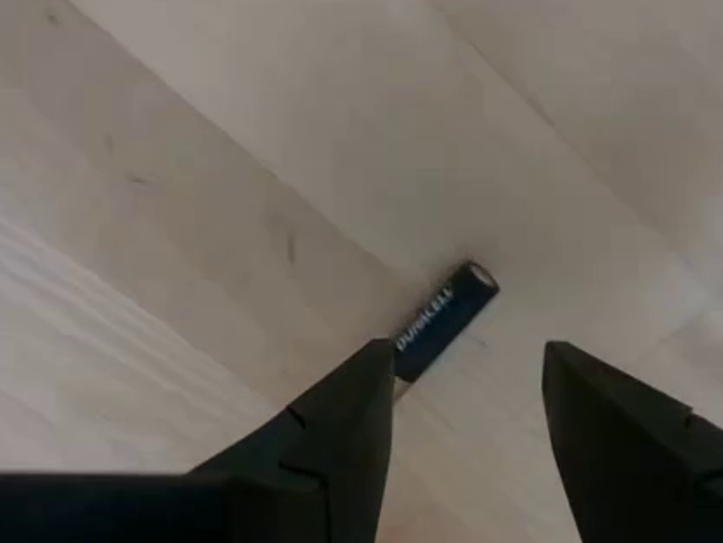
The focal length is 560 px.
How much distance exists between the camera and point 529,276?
0.414 feet

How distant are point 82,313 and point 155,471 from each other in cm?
5.0

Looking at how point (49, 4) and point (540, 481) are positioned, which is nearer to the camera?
point (49, 4)

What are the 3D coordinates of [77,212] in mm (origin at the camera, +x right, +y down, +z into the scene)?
(-65, -14, 136)

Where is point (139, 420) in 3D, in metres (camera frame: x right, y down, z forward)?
(-0.059, 0.040, 0.158)

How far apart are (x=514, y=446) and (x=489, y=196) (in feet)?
0.222

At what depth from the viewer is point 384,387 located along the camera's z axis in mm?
87

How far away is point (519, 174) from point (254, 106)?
0.191 ft

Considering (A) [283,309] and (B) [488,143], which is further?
(A) [283,309]

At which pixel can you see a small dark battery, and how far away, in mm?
[442, 314], 127 mm

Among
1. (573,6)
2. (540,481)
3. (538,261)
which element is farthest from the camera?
(540,481)

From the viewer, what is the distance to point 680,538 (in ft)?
0.189

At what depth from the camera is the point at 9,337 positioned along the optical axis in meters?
0.153

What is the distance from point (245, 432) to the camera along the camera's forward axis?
15.4 cm

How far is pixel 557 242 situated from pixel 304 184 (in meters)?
0.058

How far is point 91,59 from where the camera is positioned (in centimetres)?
12.2

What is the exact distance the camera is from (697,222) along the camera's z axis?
4.55 inches

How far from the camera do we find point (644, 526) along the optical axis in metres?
0.065
